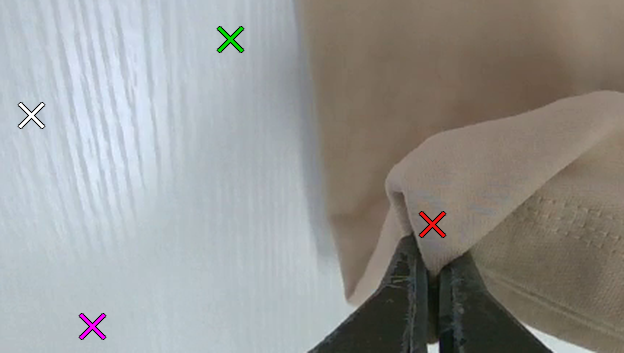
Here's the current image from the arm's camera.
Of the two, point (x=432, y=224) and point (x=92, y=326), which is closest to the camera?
Point (x=432, y=224)
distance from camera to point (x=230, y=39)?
About 20.6 cm
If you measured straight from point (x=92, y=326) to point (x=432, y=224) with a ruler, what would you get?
About 14.7 cm
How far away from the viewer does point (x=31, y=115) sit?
About 20.8 cm
